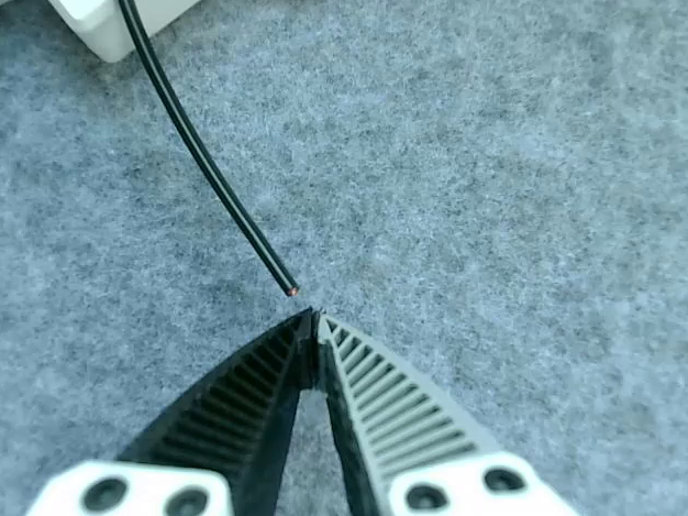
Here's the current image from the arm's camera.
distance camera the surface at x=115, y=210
The depth is 15.5 cm.
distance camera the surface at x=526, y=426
The depth is 14.7 cm.
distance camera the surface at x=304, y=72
The depth is 16.0 cm.
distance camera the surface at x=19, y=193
The depth is 15.5 cm.
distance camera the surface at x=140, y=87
The depth is 15.9 cm.
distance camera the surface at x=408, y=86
The depth is 16.0 cm.
